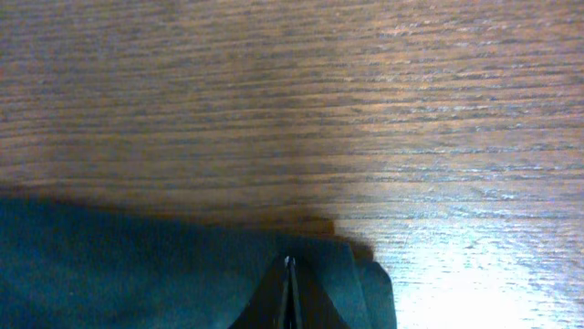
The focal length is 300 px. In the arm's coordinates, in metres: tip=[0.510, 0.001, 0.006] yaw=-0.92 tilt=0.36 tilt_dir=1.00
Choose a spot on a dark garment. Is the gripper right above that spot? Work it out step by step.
Dark garment: pixel (102, 270)
Where the gripper would land: (293, 257)
Error right in the image: about -0.072 m
Error up in the image: about -0.007 m
Image right, in the arm's axes = (cos(yaw), sin(yaw)) = (cos(-0.92), sin(-0.92)) = (0.606, -0.796)
Image up, in the arm's axes = (-sin(yaw), cos(yaw)) = (0.796, 0.606)
Move = error right * image right + error up * image up = -0.072 * (0.606, -0.796) + (-0.007) * (0.796, 0.606) = (-0.049, 0.053) m
New position = tip + move = (0.510, 0.001) + (-0.049, 0.053) = (0.461, 0.054) m
Length of the move = sqrt((-0.049)^2 + 0.053^2) = 0.072 m
Lined up (within 0.02 m)? 0.072 >= 0.02, so no
